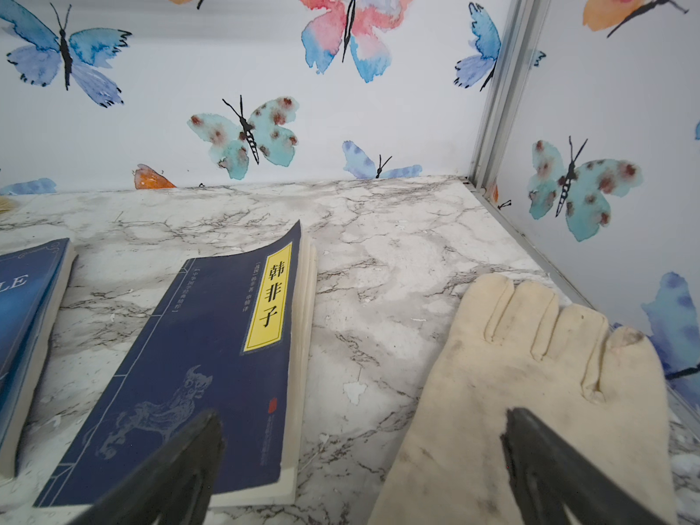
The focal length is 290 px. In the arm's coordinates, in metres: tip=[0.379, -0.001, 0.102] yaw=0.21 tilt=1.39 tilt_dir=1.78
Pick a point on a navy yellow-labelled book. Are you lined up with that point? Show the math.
Navy yellow-labelled book: at (218, 352)
Where the gripper would land if lowered vertically: (349, 522)
Error right in the image ≈ -0.097 m
Error up in the image ≈ 0.083 m
Image right, in the arm's axes = (cos(yaw), sin(yaw)) = (cos(0.21), sin(0.21)) = (0.978, 0.208)
Image up, in the arm's axes = (-sin(yaw), cos(yaw)) = (-0.208, 0.978)
Move = error right × image right + error up × image up = -0.097 × (0.978, 0.208) + 0.083 × (-0.208, 0.978) = (-0.112, 0.061) m
New position = tip + move = (0.379, -0.001) + (-0.112, 0.061) = (0.267, 0.060) m
Distance to move = √((-0.112)² + 0.061²) = 0.128 m
Lined up (within 0.02 m)? 0.128 ≥ 0.02, so no
